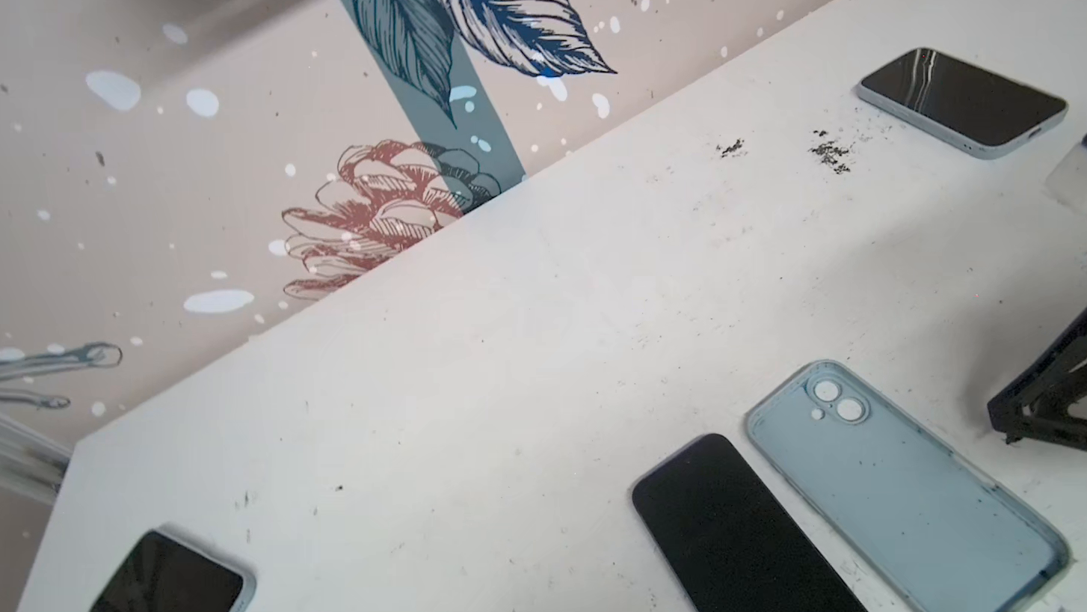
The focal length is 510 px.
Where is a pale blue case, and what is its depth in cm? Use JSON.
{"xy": [955, 542], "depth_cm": 25.8}
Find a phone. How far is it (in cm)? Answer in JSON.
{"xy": [960, 102], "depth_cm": 42.2}
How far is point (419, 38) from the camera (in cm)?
49.0
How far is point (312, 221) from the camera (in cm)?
54.9
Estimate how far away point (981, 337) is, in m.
0.32
